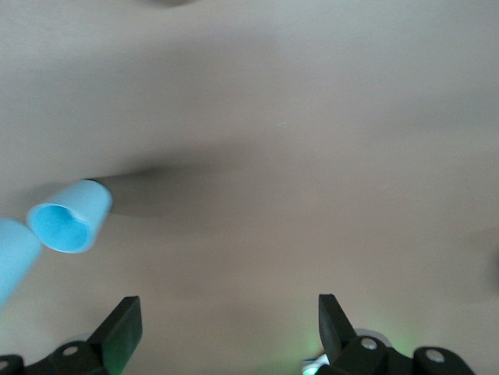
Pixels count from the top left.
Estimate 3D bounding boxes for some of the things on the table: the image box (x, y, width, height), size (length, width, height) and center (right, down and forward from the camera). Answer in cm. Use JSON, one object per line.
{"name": "light blue cup", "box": [27, 180, 85, 73], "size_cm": [7.1, 6.2, 9.3], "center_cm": [-23.1, 2.9, 40.9]}

